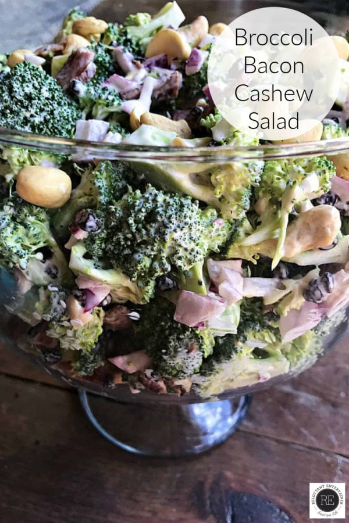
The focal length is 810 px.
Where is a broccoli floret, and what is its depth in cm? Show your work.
Location: (156, 235)
Edge pixels: (85, 243), (230, 226)
Apparent span = sqrt((230 - 85)^2 + (243 - 226)^2) = 146 px
True span ≈ 6.6 cm
Depth = focal length * true span / apparent span = 810 * 6.6 / 146 = 36.6 cm
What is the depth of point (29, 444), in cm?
50.1
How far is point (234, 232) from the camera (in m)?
0.38
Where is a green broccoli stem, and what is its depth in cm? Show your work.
Location: (193, 279)
Edge pixels: (192, 292), (198, 261)
Apparent span = sqrt((198 - 192)^2 + (292 - 261)^2) = 32 px
True span ≈ 1.4 cm
Depth = focal length * true span / apparent span = 810 * 1.4 / 32 = 35.4 cm
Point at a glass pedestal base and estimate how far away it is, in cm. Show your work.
Location: (164, 424)
Edge pixels: (90, 421), (237, 425)
Apparent span = sqrt((237 - 90)^2 + (425 - 421)^2) = 147 px
True span ≈ 9.5 cm
Depth = focal length * true span / apparent span = 810 * 9.5 / 147 = 52.3 cm
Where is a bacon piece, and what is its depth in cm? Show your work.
Location: (77, 68)
Edge pixels: (59, 84), (93, 53)
Apparent span = sqrt((93 - 59)^2 + (84 - 53)^2) = 46 px
True span ≈ 2.8 cm
Depth = focal length * true span / apparent span = 810 * 2.8 / 46 = 49.3 cm
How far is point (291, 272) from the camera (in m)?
0.39
